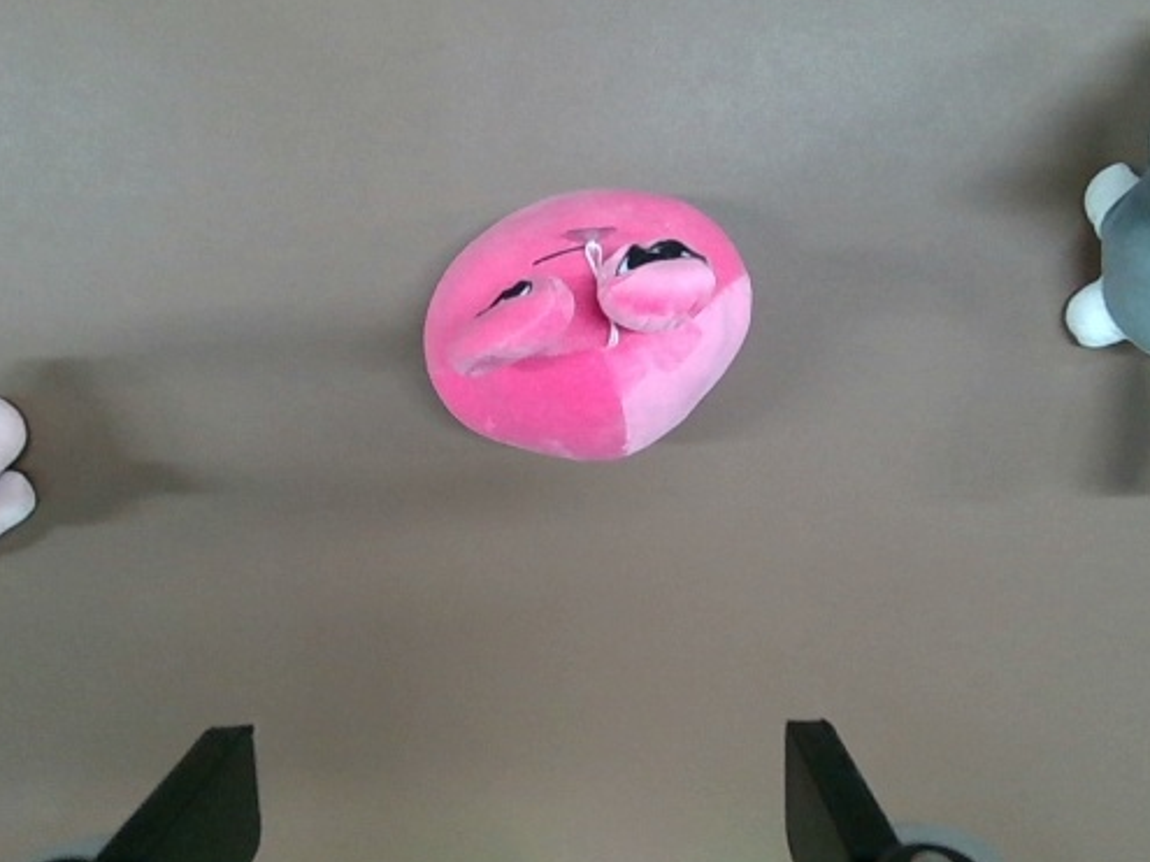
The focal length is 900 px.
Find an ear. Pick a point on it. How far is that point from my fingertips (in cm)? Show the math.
Where the fingertips would meet: at (522, 740), depth ≈ 16.4 cm
Ear: at (526, 317), depth ≈ 40.4 cm
Forward = object depth - fingertip depth = 40.4 - 16.4 = 24.0 cm
Right of the fingertips ≈ -1.4 cm
Down from the fingertips ≈ -10.3 cm
Total distance = √(forward² + right² + down²) = √(24.0² + (-1.4)² + (-10.3)²) = 26.2 cm
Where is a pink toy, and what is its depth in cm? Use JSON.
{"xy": [588, 317], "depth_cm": 43.4}
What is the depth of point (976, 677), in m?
0.64
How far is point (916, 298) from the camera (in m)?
0.58
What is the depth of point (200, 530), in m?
0.64
